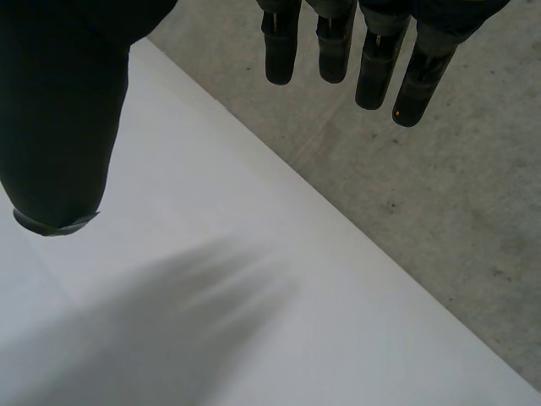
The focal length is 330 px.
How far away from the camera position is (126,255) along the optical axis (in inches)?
9.56

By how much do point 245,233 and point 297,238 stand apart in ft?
0.32

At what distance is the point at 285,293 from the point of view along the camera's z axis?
1.066 ft

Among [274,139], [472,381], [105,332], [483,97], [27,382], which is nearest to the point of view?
[27,382]

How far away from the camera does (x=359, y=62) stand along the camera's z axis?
62.2 centimetres

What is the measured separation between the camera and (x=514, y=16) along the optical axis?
512mm

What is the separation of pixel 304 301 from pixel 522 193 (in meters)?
0.44

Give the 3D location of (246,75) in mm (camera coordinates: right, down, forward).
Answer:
(-47, -275, 736)

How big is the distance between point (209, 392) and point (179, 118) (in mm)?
415

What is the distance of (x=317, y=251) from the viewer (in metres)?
0.44

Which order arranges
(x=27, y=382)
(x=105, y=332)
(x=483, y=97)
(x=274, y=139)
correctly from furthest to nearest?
(x=274, y=139)
(x=483, y=97)
(x=105, y=332)
(x=27, y=382)

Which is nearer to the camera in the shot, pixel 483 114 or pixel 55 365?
pixel 55 365

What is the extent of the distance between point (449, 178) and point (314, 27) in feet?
1.26

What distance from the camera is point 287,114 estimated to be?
702 millimetres

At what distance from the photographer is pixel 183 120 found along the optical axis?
523 mm

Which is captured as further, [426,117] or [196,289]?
[426,117]

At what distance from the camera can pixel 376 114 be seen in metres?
0.62

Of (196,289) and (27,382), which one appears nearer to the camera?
(27,382)

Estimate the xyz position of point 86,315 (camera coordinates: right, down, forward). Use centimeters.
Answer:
(-10.4, 6.6, 19.1)

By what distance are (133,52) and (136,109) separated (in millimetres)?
291

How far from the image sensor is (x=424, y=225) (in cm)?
60.3

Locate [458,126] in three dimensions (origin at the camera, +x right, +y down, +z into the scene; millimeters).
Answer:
(325, -125, 562)

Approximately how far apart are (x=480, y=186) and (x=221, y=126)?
18.32 inches
